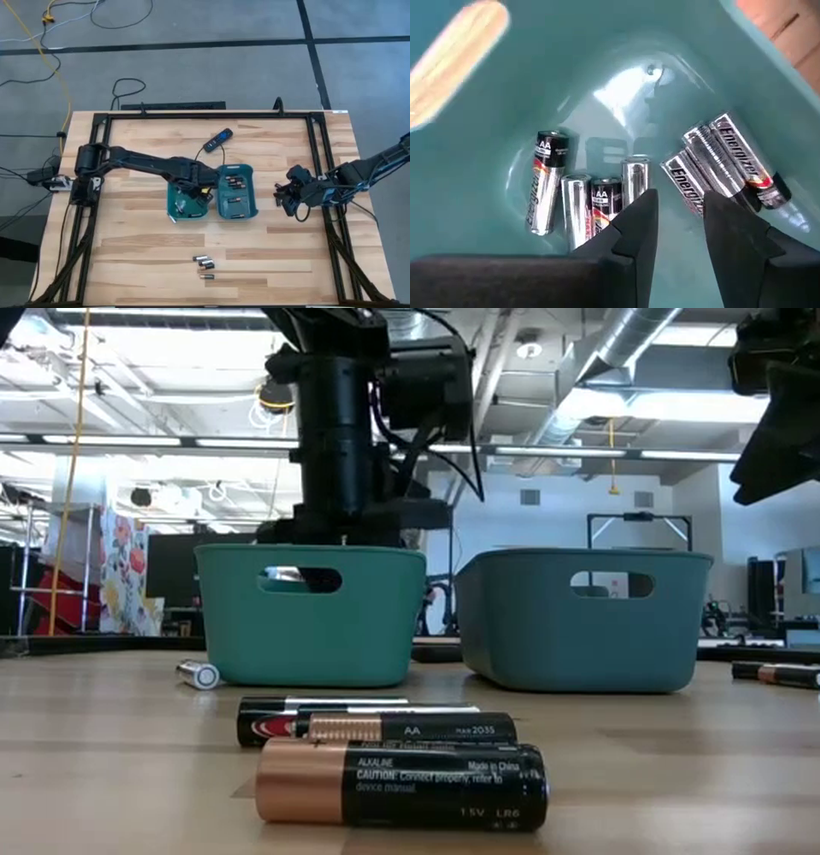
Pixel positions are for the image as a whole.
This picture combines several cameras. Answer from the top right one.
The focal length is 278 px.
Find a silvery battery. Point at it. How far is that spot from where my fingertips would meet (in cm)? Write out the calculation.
Where the fingertips would meet: at (682, 205), depth ≈ 11.0 cm
Silvery battery: at (635, 174), depth ≈ 12.5 cm
Forward = object depth - fingertip depth = 12.5 - 11.0 = 1.5 cm
Right of the fingertips ≈ -2.0 cm
Down from the fingertips ≈ -1.1 cm
Total distance = √(forward² + right² + down²) = √(1.5² + (-2.0)² + (-1.1)²) = 2.7 cm
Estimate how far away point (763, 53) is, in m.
0.08
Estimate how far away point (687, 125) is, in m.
0.13
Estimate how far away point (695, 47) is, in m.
0.12
